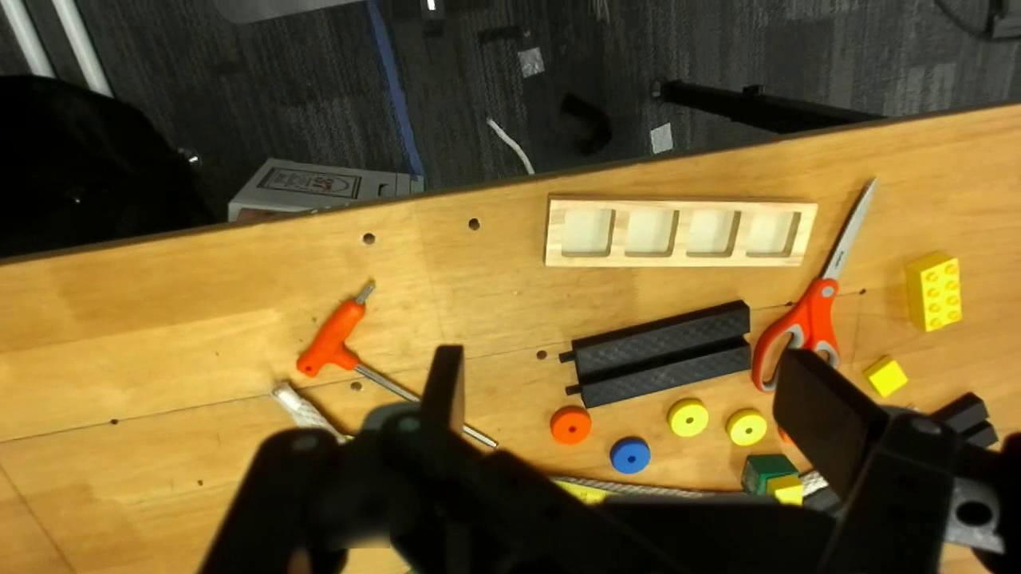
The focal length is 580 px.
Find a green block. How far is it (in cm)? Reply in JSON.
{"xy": [767, 467], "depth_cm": 57.1}
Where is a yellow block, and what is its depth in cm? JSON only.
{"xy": [934, 272], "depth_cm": 49.6}
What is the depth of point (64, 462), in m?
0.496
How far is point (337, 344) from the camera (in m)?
0.456
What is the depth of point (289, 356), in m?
0.476
